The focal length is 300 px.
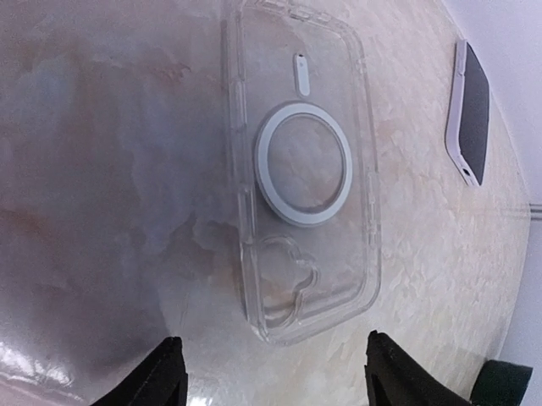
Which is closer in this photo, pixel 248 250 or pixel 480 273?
pixel 248 250

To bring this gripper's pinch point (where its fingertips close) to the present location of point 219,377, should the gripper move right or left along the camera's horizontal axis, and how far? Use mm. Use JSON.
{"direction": "left", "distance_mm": 24}

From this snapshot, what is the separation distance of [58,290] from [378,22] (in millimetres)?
225

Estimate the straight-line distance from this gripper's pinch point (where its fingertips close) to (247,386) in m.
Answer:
0.044

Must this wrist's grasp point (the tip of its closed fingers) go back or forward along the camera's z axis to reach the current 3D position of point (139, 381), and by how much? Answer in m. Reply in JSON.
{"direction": "back", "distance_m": 0.031}

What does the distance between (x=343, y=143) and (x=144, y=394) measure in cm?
13.5

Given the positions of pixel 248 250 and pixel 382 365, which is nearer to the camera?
pixel 382 365

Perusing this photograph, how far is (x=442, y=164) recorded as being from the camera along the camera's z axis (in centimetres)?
20.9

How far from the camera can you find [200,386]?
0.352 feet

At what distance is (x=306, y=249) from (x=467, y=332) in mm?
277

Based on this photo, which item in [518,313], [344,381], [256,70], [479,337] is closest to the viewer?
[256,70]

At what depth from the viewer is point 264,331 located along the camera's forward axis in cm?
12.4

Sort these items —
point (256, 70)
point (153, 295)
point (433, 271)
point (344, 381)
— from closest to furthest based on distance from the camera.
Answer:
1. point (153, 295)
2. point (256, 70)
3. point (344, 381)
4. point (433, 271)

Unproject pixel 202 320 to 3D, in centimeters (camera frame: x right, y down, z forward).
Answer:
(-2.7, 4.6, 10.9)

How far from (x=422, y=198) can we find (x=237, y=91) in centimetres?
14.6

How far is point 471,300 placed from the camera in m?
0.264

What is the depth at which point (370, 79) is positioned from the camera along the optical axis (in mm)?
159

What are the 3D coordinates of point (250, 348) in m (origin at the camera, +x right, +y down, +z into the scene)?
(-0.009, 0.063, 0.120)

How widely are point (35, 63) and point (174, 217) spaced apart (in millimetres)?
77

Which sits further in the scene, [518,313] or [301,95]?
[518,313]

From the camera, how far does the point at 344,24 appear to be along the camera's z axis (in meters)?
0.149

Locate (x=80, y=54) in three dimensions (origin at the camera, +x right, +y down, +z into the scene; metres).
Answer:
(-0.067, -0.052, 0.081)

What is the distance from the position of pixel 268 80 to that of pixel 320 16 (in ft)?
0.190

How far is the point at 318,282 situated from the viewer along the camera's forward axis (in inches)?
5.49

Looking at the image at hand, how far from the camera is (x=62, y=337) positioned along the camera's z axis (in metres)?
0.079

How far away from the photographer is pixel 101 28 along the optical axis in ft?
0.275

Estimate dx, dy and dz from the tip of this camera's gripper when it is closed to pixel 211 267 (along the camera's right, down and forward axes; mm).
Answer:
(-24, -26, 16)
